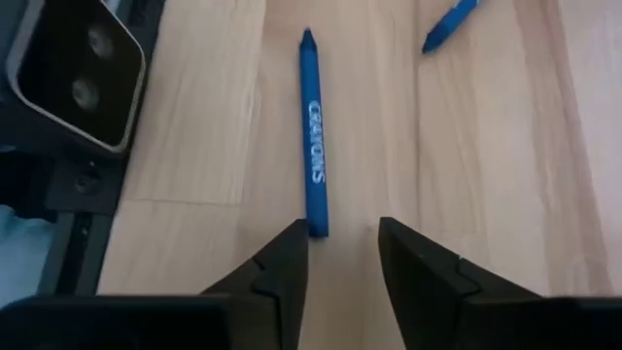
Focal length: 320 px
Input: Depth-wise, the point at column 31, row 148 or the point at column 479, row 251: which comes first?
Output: the point at column 31, row 148
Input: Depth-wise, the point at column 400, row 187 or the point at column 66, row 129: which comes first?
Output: the point at column 66, row 129
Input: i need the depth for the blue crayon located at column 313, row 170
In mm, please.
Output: about 117 mm
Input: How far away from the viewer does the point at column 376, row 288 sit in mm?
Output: about 112 mm
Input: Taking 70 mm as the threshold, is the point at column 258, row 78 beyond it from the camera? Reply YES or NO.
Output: YES
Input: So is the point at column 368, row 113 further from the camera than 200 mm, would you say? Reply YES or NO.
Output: NO
